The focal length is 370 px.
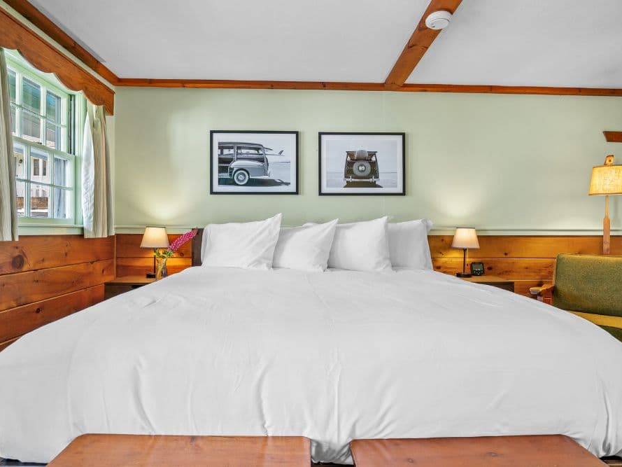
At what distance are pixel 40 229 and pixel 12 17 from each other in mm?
1280

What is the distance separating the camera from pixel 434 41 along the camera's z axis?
2.63 metres

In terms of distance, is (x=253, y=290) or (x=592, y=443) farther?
(x=253, y=290)

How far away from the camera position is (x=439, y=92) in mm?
3450

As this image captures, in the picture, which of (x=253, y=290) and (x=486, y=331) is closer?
(x=486, y=331)

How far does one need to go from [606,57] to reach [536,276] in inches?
74.0

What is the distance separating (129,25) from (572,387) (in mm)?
3032

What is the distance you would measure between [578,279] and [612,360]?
1.87 meters

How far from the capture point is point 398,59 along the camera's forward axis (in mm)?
2876

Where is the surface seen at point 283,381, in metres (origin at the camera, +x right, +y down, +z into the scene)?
(-0.08, 0.43, 1.07)

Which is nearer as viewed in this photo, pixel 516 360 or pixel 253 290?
pixel 516 360

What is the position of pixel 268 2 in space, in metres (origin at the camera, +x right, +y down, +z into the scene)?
(-0.25, -1.37, 2.19)

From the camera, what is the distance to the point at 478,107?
3461mm

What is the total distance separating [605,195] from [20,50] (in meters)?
4.74

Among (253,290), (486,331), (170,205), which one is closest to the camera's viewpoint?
(486,331)

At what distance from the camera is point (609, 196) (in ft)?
11.3

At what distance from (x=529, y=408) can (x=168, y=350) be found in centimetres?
109

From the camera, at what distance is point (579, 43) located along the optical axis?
8.65 feet

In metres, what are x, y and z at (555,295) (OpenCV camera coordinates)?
(1.85, 0.47, 2.76)

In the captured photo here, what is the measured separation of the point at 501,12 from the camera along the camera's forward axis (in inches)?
89.3

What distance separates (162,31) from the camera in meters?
2.52

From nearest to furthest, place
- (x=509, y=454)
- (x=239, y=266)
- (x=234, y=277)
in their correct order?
(x=509, y=454), (x=234, y=277), (x=239, y=266)

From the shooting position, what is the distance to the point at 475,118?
11.3 feet
